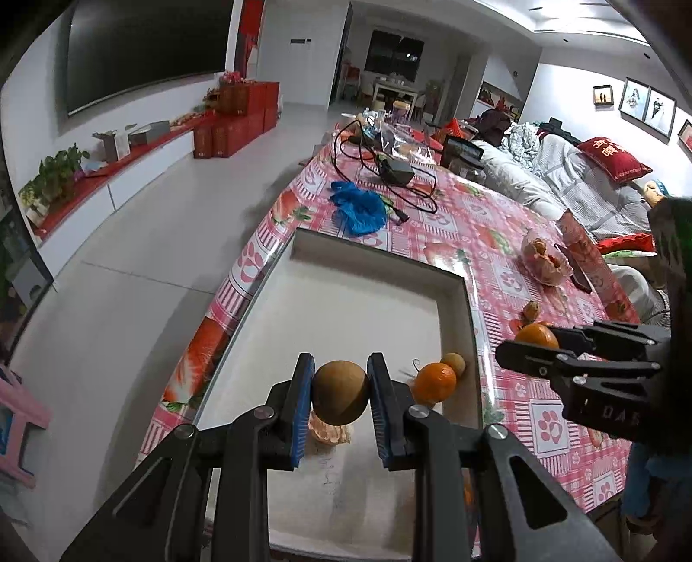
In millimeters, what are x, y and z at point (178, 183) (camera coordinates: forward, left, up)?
(1416, 1064, 743)

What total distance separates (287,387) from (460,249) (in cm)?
38.6

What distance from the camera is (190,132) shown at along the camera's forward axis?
150.5cm

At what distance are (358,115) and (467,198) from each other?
71.6cm

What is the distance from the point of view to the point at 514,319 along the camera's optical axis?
0.312 metres

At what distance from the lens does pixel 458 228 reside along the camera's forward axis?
44.1 cm

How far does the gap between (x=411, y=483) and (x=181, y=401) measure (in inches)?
7.34

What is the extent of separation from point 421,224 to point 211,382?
38.8 centimetres

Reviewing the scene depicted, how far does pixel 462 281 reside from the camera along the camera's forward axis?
11.37 inches

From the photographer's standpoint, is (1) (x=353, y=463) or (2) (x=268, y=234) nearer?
(1) (x=353, y=463)

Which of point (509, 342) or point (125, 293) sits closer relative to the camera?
point (509, 342)

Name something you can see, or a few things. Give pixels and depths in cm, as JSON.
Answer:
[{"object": "small brownish fruit", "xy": [453, 364], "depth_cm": 22.0}, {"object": "white tray", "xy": [372, 259], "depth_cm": 30.2}, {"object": "brown round fruit", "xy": [341, 392], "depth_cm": 9.9}]

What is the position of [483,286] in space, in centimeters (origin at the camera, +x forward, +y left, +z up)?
(34.4, -20.8, 1.3)

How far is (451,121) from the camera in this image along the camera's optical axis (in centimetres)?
207.1

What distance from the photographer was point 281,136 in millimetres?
2263

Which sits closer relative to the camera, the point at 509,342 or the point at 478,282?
the point at 509,342

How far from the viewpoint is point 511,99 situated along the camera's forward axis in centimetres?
298.6

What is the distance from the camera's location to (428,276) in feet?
0.986
